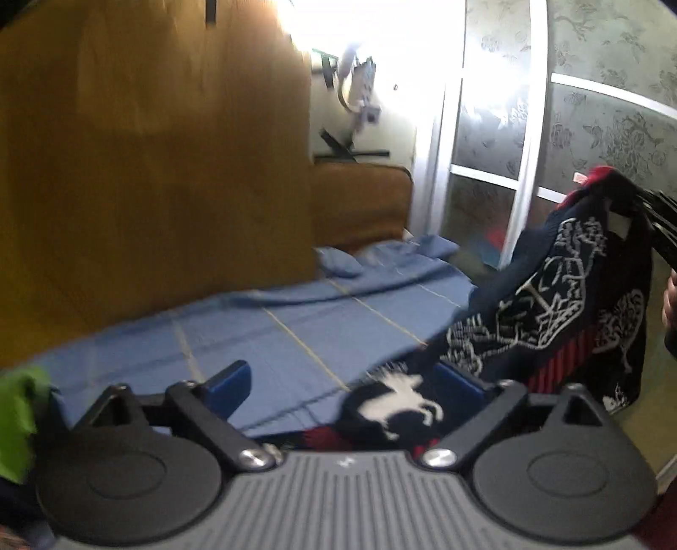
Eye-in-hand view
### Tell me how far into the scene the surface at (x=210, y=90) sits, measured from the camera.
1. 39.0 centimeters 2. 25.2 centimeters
1

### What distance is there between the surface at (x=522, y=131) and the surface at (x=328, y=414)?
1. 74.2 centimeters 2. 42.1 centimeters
1

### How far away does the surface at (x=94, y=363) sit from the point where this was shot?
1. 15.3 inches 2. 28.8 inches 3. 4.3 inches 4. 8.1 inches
1

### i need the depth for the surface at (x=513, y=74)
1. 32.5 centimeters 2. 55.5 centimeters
2

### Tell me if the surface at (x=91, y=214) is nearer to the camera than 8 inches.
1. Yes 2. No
2

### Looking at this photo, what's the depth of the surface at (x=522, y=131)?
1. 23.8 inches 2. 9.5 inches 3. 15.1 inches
1

